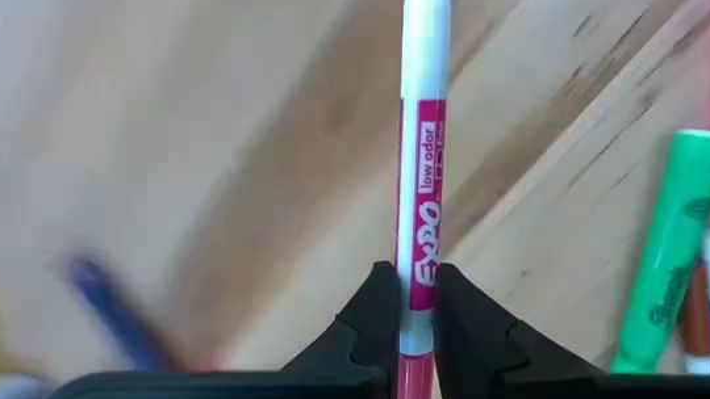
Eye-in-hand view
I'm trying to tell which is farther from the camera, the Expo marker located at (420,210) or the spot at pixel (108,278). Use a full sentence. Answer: Looking at the Expo marker located at (420,210) and the spot at pixel (108,278), the one further back is the spot at pixel (108,278).
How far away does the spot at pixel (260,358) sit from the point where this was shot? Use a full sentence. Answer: The spot at pixel (260,358) appears at a camera distance of 7.5 inches.
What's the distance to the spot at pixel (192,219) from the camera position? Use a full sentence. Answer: The distance between the lens and the spot at pixel (192,219) is 6.8 inches.
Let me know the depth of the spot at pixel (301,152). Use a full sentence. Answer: The distance from the camera to the spot at pixel (301,152) is 6.4 inches.
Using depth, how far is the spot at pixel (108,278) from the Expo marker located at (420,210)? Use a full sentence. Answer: The vector from the spot at pixel (108,278) to the Expo marker located at (420,210) has a length of 5.9 inches.
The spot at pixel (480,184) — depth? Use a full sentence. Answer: The distance from the camera to the spot at pixel (480,184) is 6.4 inches.
